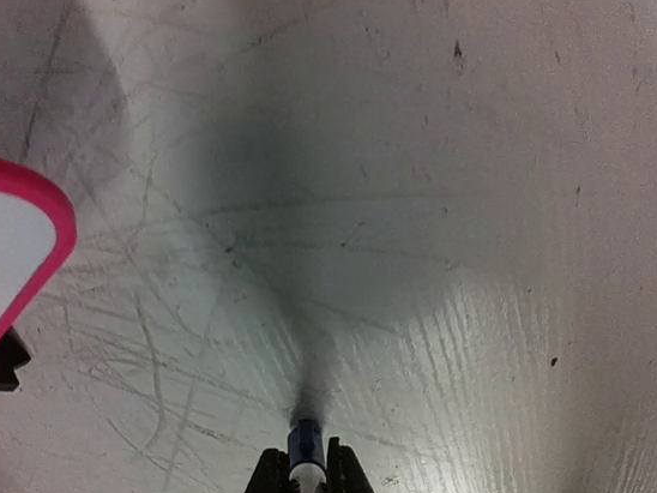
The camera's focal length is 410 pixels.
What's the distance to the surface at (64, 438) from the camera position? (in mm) 194 millimetres
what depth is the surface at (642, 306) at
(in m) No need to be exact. 0.11 metres
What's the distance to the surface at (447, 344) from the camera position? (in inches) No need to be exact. 5 inches
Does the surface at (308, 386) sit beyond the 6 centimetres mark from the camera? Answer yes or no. Yes
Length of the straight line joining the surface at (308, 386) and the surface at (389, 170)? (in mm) 79 millimetres
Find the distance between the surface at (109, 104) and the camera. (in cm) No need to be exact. 11 centimetres
